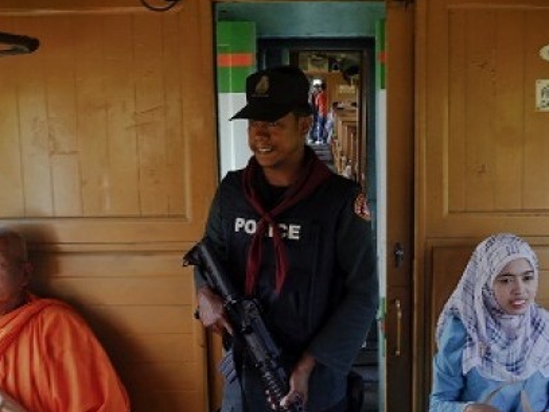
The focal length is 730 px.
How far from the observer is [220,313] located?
277cm

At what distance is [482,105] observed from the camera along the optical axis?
9.86ft

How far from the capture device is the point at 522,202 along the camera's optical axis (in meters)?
3.05

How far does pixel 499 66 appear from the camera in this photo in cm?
298

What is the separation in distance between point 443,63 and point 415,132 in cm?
31

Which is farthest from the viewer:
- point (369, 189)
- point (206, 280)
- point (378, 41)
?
point (369, 189)

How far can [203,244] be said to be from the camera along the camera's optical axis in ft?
9.20

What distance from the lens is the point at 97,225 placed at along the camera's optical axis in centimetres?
319

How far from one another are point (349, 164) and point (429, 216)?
388 cm

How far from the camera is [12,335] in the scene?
2.97m

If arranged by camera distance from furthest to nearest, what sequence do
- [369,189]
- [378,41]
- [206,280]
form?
[369,189] → [378,41] → [206,280]

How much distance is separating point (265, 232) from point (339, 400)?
742 mm

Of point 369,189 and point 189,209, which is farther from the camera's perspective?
point 369,189

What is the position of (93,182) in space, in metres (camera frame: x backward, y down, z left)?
(-3.18, -0.10, 0.76)

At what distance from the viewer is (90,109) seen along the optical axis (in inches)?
124

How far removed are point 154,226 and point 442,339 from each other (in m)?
1.30

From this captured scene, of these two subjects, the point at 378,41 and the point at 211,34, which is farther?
the point at 378,41

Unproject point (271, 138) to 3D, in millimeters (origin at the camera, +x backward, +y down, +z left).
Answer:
(-2768, -259, 10)

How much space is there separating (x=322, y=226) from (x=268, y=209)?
22 cm

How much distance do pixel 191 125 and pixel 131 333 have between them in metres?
0.94

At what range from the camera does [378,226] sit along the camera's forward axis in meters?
3.84

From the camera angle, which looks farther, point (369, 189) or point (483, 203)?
point (369, 189)

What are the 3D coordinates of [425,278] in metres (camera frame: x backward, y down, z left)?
(-3.10, 0.31, -0.66)
